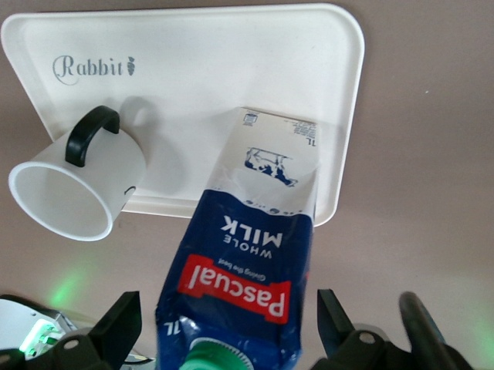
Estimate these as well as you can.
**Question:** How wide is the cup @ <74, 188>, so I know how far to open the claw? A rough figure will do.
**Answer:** Around 12 centimeters

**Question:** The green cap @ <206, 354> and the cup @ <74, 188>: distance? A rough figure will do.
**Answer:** Around 24 centimeters

